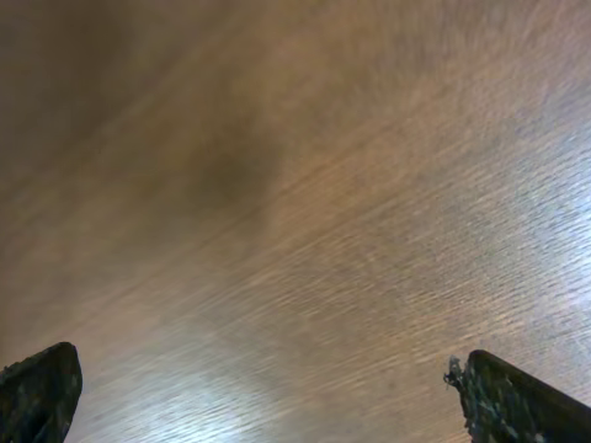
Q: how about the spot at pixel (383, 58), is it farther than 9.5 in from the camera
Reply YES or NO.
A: NO.
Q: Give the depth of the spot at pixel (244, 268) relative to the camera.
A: Somewhere near 8.4 in.
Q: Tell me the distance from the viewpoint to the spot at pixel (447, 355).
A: That's 7.9 in.
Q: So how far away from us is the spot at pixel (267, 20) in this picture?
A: Roughly 7.1 in.
